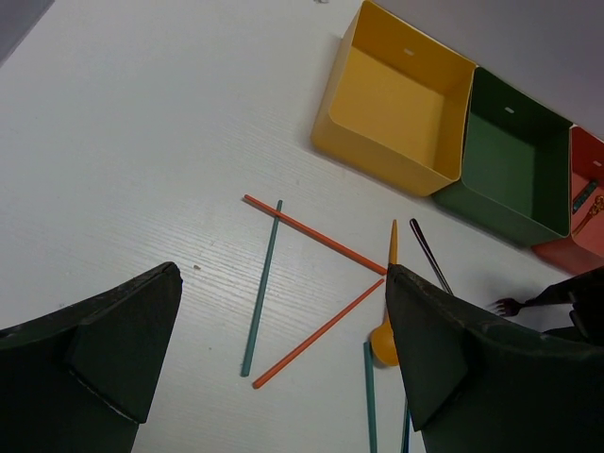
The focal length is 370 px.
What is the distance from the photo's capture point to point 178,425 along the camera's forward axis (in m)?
0.324

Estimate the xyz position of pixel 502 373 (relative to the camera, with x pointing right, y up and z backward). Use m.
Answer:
(0.037, -0.025, -0.065)

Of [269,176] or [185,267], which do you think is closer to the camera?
[185,267]

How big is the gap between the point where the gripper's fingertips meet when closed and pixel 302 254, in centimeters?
26.0

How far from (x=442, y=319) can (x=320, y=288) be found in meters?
0.316

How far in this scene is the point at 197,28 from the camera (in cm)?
45.0

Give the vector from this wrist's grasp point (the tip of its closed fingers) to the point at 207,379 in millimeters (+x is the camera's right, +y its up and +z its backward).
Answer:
(-76, -122, -192)

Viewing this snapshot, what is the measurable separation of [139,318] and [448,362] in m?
0.087

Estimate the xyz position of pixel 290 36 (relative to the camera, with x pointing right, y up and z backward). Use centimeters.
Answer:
(-0.6, 26.0, -49.4)

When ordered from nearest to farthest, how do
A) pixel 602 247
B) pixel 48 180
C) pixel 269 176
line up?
pixel 48 180 < pixel 269 176 < pixel 602 247

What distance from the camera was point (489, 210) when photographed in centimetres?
47.0

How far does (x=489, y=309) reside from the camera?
477 millimetres

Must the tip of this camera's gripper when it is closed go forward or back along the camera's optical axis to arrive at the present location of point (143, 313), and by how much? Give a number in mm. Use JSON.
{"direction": "back", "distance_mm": 36}

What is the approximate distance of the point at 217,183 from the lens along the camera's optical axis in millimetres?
401

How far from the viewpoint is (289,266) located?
1.312 ft

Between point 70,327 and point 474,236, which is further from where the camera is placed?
point 474,236

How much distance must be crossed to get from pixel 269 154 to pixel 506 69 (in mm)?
466

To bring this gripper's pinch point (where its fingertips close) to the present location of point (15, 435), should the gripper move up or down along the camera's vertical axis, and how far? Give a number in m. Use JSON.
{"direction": "down", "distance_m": 0.021}

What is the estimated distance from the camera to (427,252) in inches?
18.34

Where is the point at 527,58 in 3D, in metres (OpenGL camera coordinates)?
(0.374, 0.277, -0.590)

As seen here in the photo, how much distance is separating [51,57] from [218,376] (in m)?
0.367

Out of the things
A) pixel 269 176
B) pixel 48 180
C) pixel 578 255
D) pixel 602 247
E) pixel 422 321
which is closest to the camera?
pixel 422 321

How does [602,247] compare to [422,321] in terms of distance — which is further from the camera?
[602,247]

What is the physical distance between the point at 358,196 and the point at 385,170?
4.7cm

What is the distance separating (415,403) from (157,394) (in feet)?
0.923

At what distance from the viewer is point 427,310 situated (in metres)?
0.102

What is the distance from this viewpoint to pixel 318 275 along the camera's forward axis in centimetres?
40.9
